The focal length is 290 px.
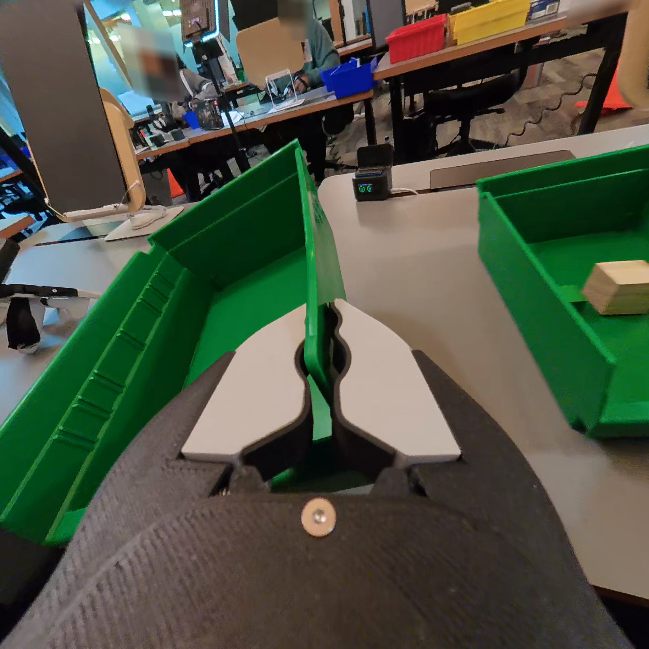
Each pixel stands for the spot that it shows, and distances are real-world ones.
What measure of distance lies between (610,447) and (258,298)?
336mm

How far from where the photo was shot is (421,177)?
0.638 metres

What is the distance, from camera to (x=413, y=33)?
1.351 meters

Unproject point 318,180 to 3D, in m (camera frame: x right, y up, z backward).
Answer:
(-0.048, 1.212, -2.396)

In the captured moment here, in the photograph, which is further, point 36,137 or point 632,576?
point 36,137

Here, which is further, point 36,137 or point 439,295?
point 36,137

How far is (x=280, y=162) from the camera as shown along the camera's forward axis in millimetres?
288

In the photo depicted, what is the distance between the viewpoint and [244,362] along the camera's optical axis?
89mm

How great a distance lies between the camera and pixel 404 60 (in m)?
1.428

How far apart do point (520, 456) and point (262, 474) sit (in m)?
0.059

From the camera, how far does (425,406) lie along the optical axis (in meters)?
0.075

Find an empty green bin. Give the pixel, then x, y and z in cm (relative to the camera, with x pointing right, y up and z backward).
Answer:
[241, 240], at (-9.8, 10.0, -33.7)

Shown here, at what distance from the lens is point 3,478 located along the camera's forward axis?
16.0 cm

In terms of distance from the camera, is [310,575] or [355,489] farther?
[355,489]

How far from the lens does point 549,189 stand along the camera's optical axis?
1.128ft

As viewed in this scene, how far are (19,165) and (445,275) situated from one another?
1650 mm

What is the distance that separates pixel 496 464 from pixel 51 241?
143.3 centimetres

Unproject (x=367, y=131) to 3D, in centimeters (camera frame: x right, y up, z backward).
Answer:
(28.9, 128.4, -188.5)
